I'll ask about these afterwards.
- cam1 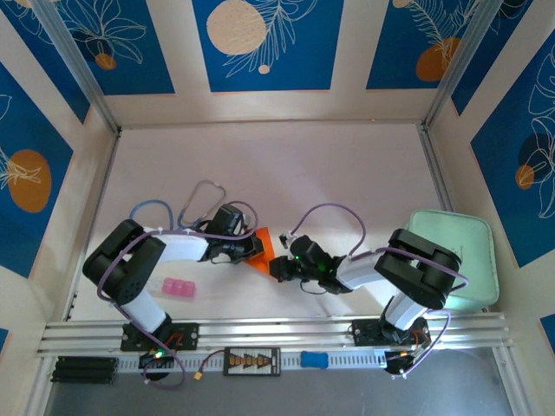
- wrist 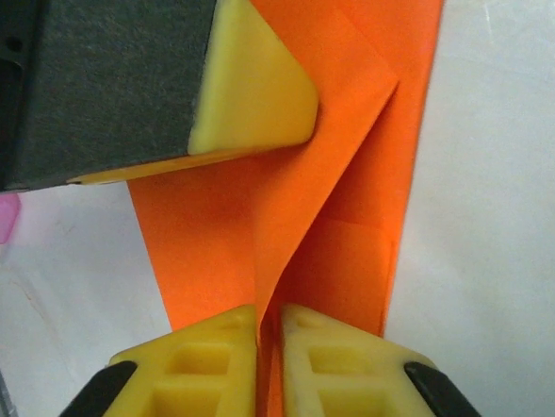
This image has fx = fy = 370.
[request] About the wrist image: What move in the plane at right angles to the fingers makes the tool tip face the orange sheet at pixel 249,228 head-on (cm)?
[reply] left 0.7, up 1.2
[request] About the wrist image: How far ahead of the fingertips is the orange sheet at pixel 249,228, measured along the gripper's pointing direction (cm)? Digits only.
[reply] 2.6
